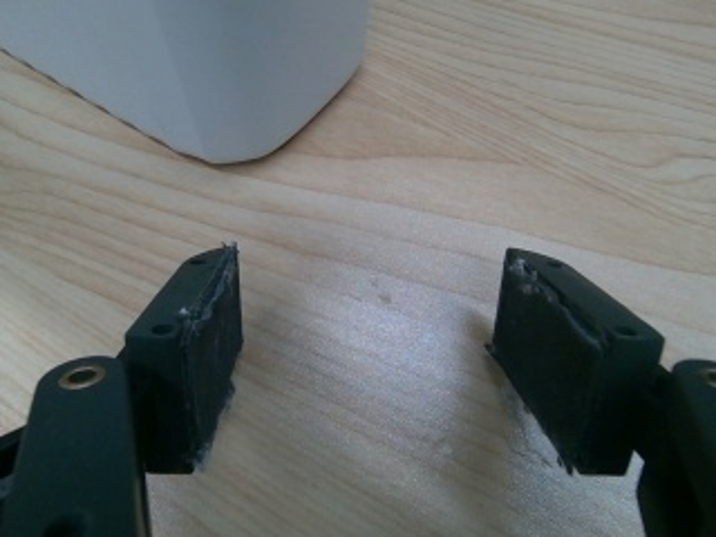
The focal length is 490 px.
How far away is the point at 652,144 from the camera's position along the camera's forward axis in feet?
0.462

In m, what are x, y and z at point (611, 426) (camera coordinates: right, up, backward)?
(0.036, -0.023, -0.072)

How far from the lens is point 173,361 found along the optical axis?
0.064m

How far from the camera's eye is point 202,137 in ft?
0.381

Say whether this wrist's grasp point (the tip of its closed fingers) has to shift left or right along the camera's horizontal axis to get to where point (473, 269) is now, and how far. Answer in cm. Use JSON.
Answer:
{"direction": "right", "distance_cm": 2.5}

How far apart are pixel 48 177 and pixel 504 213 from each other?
0.395 ft

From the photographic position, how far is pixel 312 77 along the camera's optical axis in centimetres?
12.2

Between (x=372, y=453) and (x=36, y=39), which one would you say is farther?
(x=36, y=39)

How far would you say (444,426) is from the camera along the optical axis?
99mm

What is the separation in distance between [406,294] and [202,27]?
70mm

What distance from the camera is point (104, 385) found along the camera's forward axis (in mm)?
59

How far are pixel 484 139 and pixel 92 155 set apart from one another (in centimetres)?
10.9

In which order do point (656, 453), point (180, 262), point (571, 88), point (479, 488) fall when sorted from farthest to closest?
point (571, 88)
point (180, 262)
point (479, 488)
point (656, 453)

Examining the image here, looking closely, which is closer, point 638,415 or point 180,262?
point 638,415

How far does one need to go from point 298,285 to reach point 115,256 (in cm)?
4.5

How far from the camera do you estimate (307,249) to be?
118 millimetres

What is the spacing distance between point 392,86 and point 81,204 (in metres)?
0.094

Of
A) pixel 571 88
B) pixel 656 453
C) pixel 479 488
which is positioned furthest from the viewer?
pixel 571 88

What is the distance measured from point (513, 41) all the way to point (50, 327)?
0.158 meters

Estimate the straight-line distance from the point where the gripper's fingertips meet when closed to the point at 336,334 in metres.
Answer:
0.012

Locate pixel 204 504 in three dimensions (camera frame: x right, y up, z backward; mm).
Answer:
(-29, -45, -90)

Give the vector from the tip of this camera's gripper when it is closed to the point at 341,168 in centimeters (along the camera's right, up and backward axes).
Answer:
(-0.7, 3.3, -1.8)

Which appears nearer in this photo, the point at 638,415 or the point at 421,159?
the point at 638,415

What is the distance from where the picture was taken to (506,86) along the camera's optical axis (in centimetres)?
15.0

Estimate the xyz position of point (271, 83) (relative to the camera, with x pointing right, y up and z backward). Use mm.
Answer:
(-20, 42, -111)

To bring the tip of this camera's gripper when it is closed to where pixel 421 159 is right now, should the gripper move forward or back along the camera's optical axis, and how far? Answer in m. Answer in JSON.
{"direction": "forward", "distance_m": 0.021}

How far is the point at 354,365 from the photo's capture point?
0.105 metres
